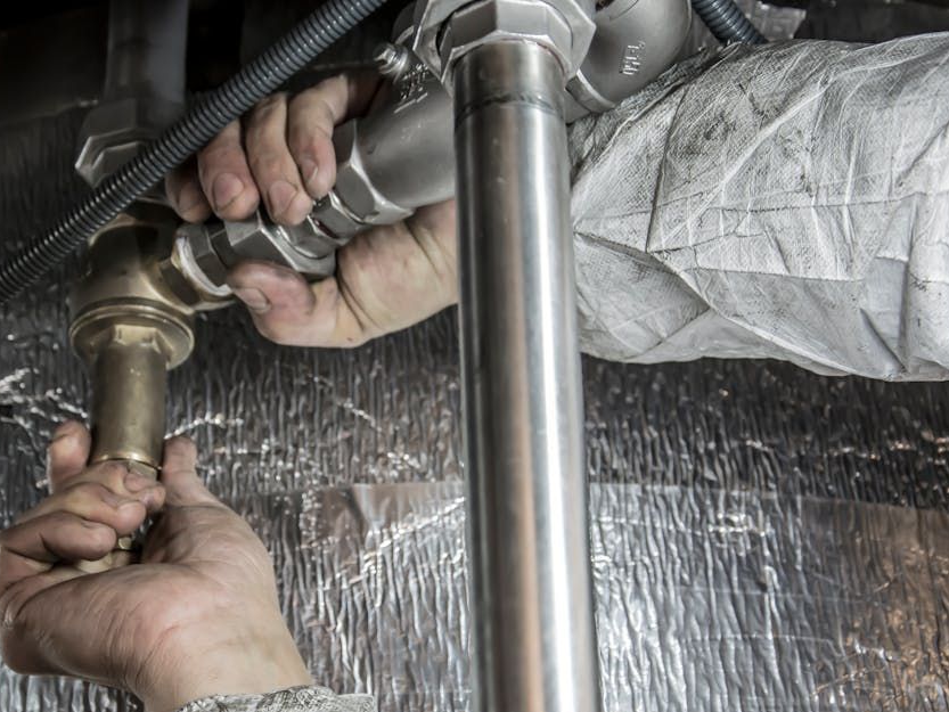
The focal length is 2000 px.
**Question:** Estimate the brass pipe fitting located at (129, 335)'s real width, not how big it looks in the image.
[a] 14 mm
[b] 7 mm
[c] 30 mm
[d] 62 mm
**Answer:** d

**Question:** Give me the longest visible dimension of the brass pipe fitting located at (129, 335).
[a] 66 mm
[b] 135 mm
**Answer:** b

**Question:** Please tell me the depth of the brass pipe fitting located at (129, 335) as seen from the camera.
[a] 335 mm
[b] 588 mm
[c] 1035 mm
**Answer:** c

